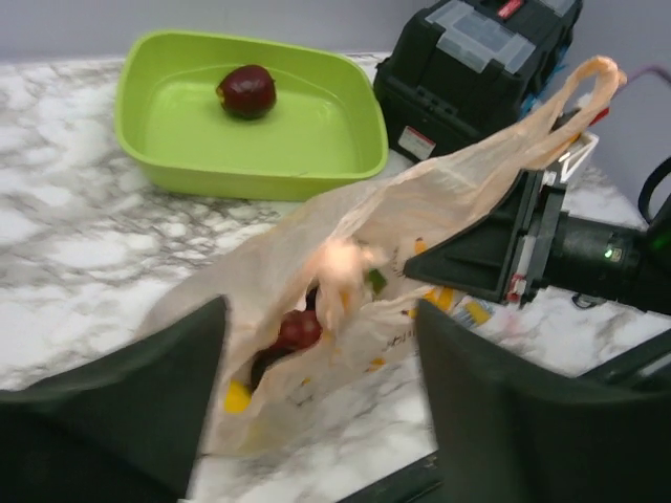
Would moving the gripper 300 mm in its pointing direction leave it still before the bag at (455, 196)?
nope
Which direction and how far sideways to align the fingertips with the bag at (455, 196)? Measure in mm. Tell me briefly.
I'd say 93 mm to the right.
